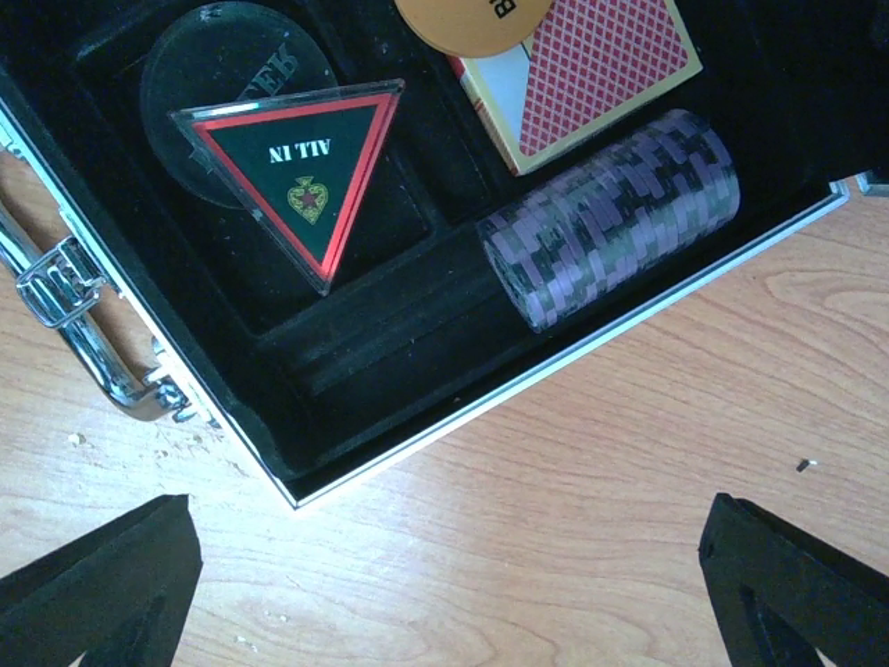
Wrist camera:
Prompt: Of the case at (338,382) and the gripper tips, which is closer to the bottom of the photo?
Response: the gripper tips

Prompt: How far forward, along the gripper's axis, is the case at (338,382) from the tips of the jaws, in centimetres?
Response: 9.9

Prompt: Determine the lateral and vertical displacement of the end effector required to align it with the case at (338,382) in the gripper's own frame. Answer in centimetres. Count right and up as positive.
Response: -4.2, -3.0

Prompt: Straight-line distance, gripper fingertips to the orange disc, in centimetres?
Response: 13.4

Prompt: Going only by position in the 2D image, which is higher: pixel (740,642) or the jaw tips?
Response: the jaw tips

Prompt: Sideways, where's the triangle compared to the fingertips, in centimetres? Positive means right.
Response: -4.8

